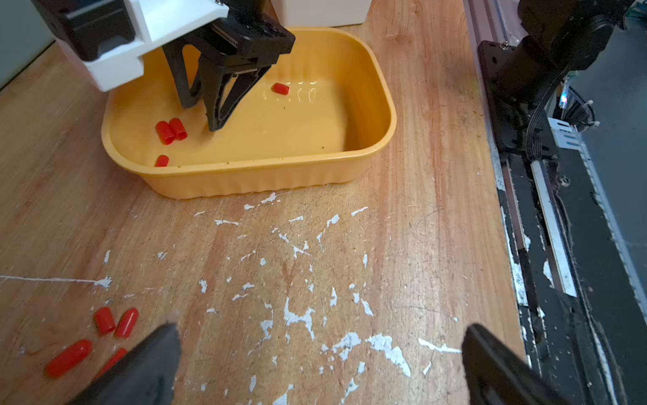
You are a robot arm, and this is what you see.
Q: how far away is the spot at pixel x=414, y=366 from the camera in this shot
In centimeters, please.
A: 23cm
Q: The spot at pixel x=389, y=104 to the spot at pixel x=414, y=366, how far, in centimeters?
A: 21cm
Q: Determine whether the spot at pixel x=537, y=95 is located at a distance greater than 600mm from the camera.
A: no
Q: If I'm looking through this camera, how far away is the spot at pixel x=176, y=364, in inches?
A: 4in
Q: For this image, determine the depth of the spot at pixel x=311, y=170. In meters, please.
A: 0.25m
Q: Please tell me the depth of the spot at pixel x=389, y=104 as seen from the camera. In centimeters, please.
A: 26cm
